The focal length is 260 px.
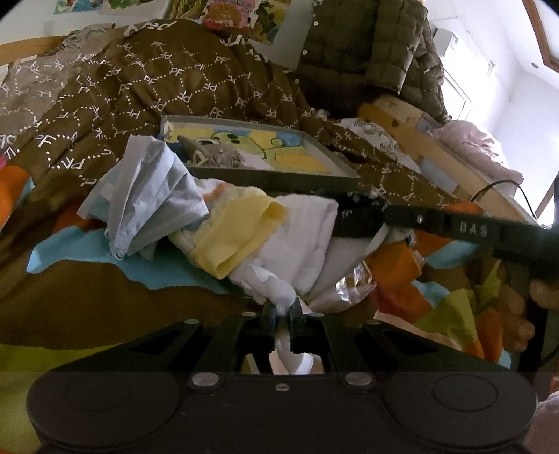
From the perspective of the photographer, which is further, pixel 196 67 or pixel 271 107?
pixel 271 107

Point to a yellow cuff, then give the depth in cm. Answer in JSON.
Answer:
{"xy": [237, 240], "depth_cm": 23.0}

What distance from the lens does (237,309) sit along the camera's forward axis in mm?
226

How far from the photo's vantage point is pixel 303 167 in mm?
535

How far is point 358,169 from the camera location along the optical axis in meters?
0.57

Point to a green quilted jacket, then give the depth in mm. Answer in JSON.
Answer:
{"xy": [370, 52], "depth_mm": 736}

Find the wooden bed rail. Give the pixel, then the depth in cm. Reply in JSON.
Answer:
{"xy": [419, 139], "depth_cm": 65.1}

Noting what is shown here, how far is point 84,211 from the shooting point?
202mm

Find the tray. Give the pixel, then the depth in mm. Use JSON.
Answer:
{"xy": [265, 174], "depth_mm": 385}

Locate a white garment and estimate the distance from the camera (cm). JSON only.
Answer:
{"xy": [300, 223], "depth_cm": 24.4}

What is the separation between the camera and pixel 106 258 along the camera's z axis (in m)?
0.18

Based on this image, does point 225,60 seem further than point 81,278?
Yes

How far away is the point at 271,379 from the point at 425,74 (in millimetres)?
1140

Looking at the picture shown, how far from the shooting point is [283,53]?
104.6cm

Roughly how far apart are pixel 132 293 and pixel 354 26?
1040 millimetres

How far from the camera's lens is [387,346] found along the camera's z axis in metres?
0.07

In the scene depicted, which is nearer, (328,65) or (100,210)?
(100,210)

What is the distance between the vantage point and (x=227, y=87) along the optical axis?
0.58m

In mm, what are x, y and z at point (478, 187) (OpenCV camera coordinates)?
(487, -138, 510)

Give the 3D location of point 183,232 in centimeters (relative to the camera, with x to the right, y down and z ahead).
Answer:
(-8.5, -0.8, 21.5)

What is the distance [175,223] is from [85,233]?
0.10 m

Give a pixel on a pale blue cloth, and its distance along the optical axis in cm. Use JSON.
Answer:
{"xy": [153, 195], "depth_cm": 18.2}

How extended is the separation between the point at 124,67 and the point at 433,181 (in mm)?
836
